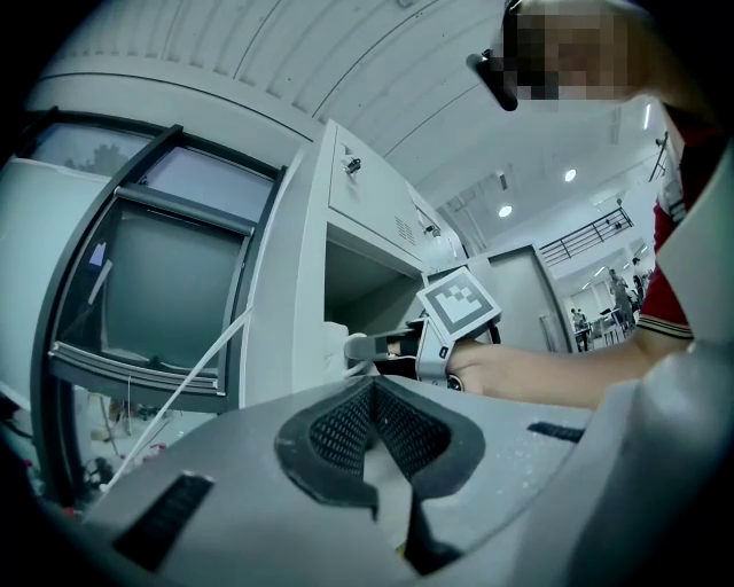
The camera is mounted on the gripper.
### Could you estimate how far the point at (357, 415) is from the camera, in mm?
68

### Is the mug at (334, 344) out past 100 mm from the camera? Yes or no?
yes

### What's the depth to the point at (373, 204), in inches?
13.2

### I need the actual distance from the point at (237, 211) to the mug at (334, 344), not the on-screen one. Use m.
1.246

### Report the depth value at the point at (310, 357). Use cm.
14.3

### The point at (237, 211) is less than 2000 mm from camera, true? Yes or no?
yes

